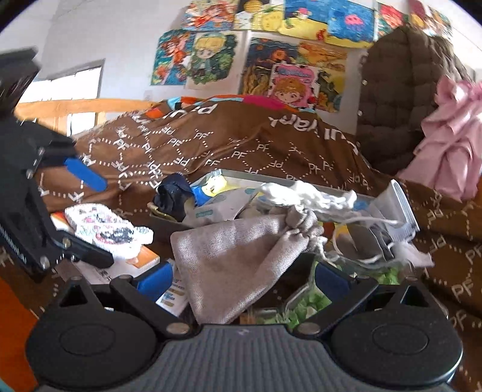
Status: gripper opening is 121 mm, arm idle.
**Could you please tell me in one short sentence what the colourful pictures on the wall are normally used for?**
They are normally used to decorate a room.

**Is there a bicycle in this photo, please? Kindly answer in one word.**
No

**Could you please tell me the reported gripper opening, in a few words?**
121 mm

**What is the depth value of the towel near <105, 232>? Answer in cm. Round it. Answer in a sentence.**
The towel near <105, 232> has a depth from the camera of 18 centimeters.

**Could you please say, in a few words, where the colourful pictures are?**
On the wall.

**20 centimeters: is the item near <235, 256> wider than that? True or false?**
False

